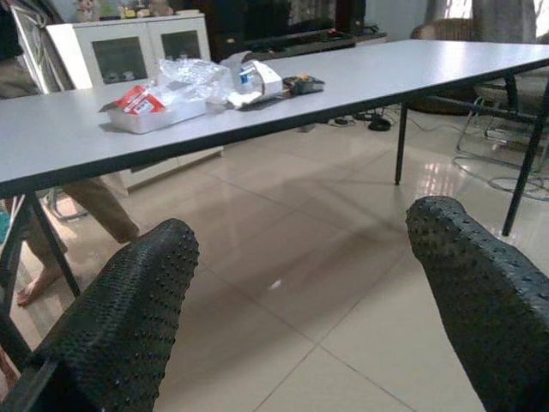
Does pixel [497, 296] sit beyond the 100 millimetres mark from the camera?
A: No B: Yes
Answer: A: No
How far back from pixel [9, 174] is pixel [280, 330] along the optical axis?
A: 601 millimetres B: 171 millimetres C: 1129 millimetres D: 320 millimetres
Answer: A: 601 millimetres
50 millimetres: is pixel [479, 280] farther than that from the camera?
A: No B: Yes
Answer: B: Yes
Looking at this photo, is pixel [146, 237] farther from the camera than pixel [20, 180]?
A: No B: Yes
Answer: A: No
Along the viewing direction, how far away is pixel [449, 309]?
A: 150 millimetres B: 79 millimetres C: 42 millimetres
Answer: B: 79 millimetres
